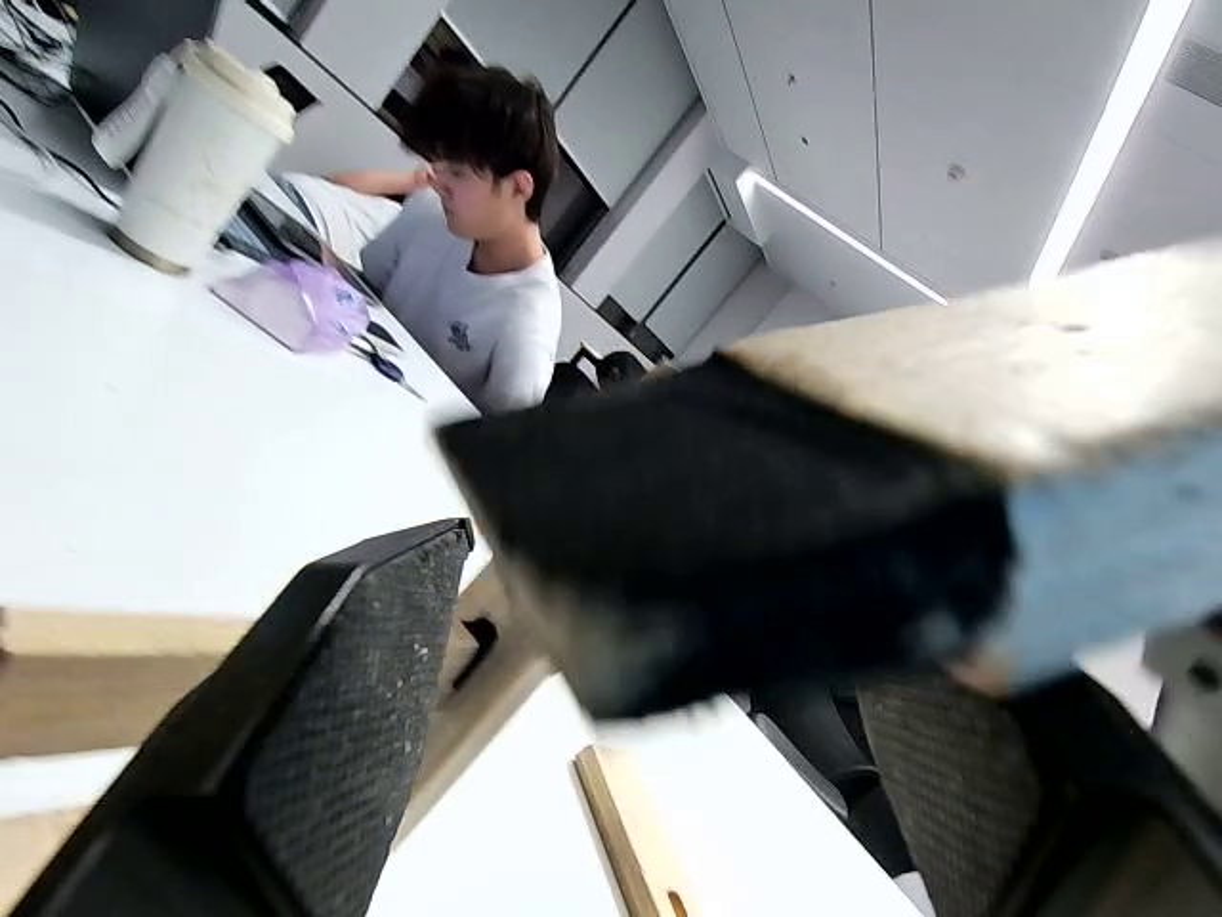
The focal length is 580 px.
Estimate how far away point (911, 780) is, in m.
0.072
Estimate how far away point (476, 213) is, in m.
0.931
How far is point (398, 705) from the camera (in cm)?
7.4
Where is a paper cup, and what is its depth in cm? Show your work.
Position in the image: (193, 153)
Edge pixels: (168, 272), (246, 65)
Apparent size = √((246 − 168)² + (272 − 65)²) = 221 px
Real size ≈ 18.5 cm
Distance from the camera = focal length × real size ÷ apparent size = 580 × 18.5 ÷ 221 = 48.6 cm
